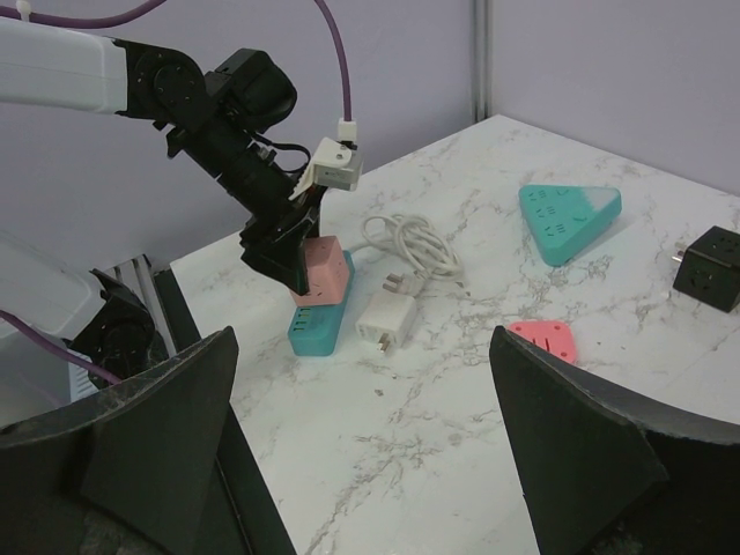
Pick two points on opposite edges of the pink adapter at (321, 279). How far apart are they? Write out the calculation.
Physical size ~ 8.4 cm
Endpoints: (315, 306), (332, 236)
Apparent size = sqrt((332 - 315)**2 + (306 - 236)**2) = 72 px
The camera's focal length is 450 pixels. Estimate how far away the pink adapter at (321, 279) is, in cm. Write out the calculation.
Distance from the camera = focal length * physical size / apparent size = 450 * 8.4 / 72 = 52.5 cm
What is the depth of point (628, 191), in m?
0.66
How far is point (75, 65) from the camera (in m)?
0.33
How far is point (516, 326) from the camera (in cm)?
49.0
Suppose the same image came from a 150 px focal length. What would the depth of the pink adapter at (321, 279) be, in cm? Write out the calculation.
Distance from the camera = focal length * physical size / apparent size = 150 * 8.4 / 72 = 17.5 cm
